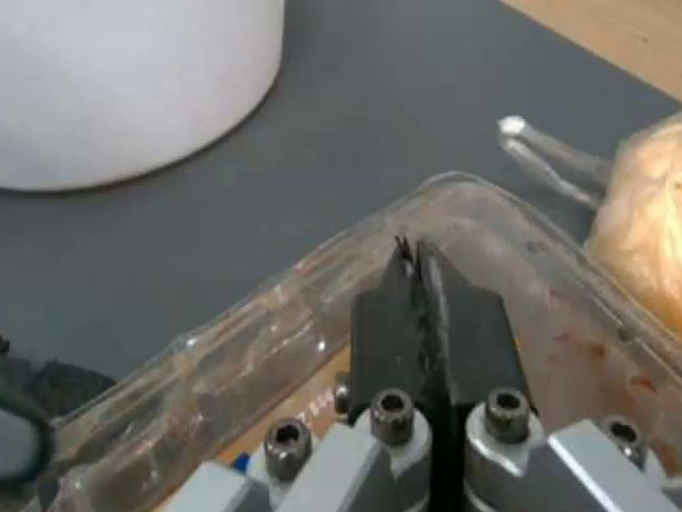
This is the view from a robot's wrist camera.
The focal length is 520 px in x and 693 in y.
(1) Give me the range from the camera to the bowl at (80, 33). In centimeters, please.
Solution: 20.3 cm, roughly.
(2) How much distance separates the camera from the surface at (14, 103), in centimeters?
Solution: Roughly 21.6 cm.
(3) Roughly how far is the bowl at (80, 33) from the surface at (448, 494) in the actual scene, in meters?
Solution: Best guess: 0.185 m.
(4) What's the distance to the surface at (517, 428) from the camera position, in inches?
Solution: 3.5 in, roughly.
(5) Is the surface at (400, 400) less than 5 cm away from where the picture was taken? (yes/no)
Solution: No.
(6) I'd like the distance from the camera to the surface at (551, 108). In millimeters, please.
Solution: I'd estimate 266 mm.
